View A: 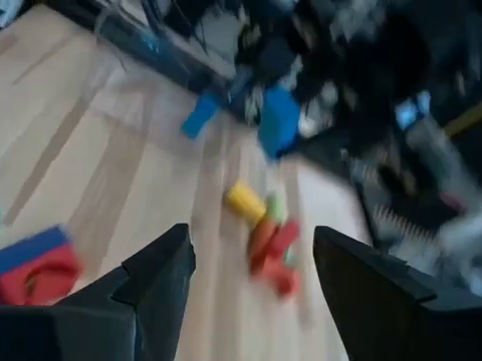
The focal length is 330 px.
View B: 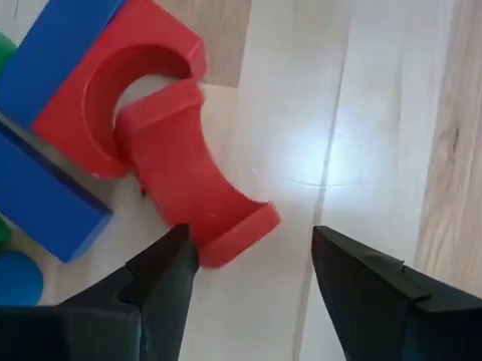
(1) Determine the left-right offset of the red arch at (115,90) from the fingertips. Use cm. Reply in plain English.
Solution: Probably 5.5 centimeters left.
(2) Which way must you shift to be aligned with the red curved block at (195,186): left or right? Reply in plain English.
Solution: Looks like left.
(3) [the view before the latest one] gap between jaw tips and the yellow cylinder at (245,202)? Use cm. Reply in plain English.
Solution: roughly 37.4 centimeters
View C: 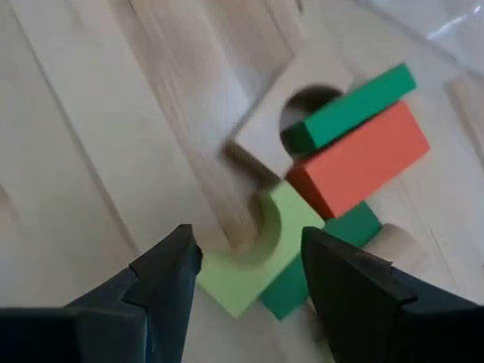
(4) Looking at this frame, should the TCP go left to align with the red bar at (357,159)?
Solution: No.
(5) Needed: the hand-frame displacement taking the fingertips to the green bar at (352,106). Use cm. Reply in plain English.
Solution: 5.0 centimeters right, 3.5 centimeters up and 6.1 centimeters forward in the gripper frame.
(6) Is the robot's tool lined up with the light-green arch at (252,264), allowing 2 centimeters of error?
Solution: No.
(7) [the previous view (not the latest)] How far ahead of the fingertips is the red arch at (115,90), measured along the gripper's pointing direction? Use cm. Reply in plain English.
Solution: 4.0 centimeters along the approach axis.
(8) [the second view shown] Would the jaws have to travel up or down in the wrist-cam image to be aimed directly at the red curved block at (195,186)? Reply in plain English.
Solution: The answer is up.
